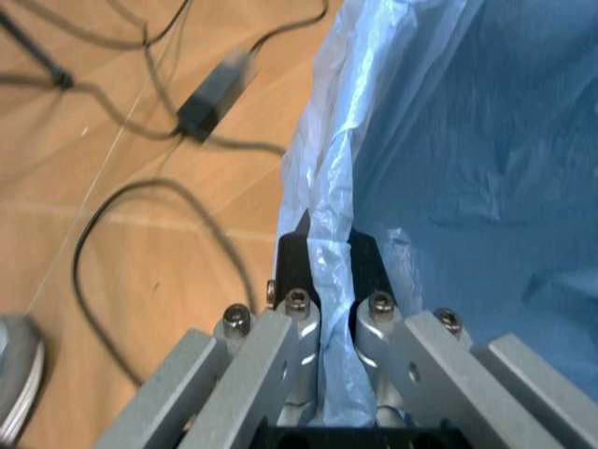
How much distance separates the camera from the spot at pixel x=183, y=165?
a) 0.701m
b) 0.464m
b
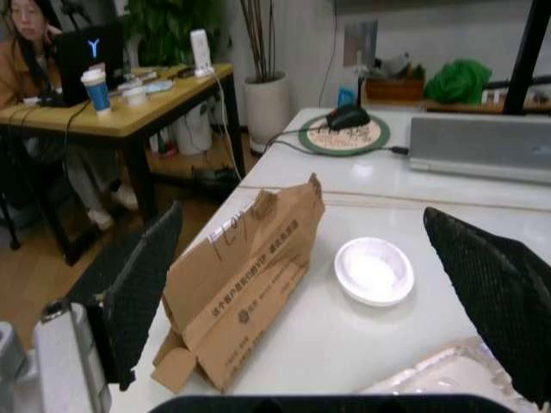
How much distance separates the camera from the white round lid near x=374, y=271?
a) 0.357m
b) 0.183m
a
